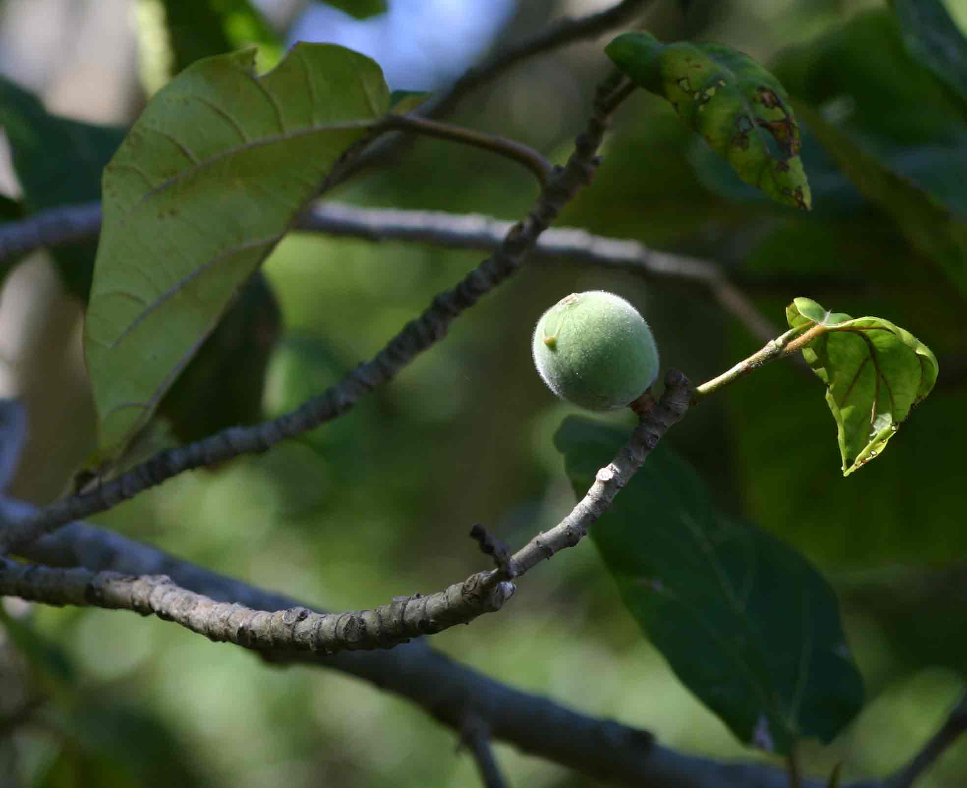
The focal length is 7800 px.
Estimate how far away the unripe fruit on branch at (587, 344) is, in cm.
146.6
